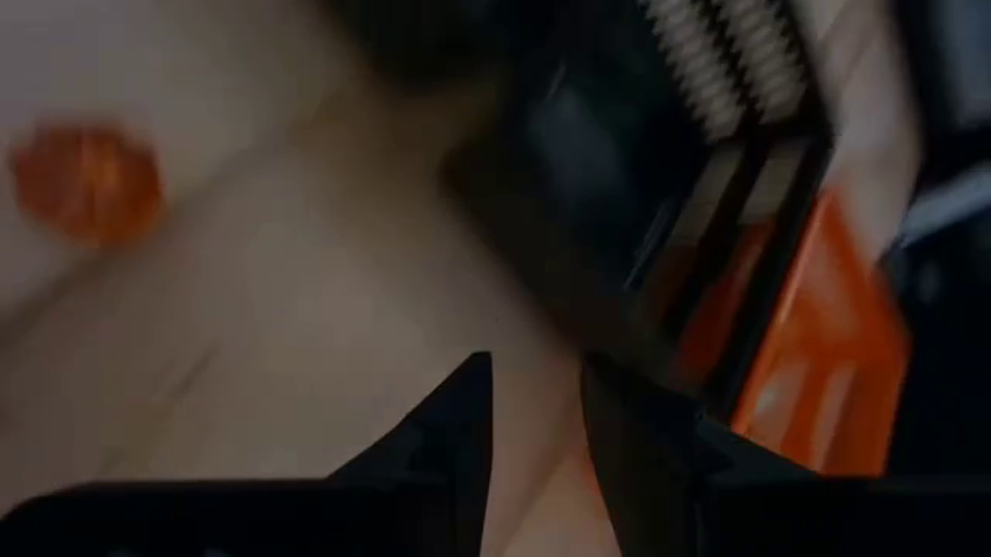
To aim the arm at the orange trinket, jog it 9.1 centimetres left and 4.2 centimetres up.
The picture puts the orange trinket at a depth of 9.7 centimetres.
